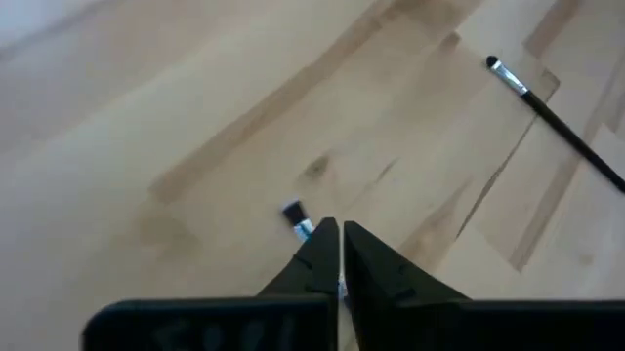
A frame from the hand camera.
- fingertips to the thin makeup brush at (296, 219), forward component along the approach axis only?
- 4.6 centimetres
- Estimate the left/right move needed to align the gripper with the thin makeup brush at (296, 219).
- 2.0 centimetres left
